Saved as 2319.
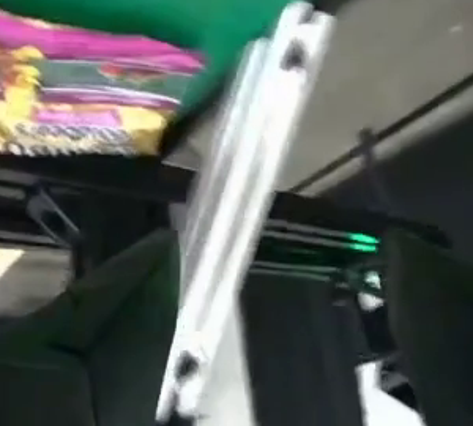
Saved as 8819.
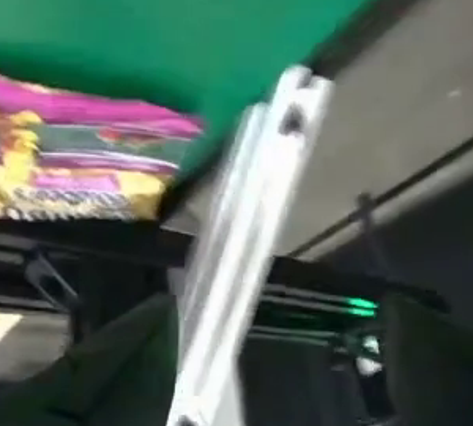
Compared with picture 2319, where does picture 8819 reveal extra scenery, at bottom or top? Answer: top
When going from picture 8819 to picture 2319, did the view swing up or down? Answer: down
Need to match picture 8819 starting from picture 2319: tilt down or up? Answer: up
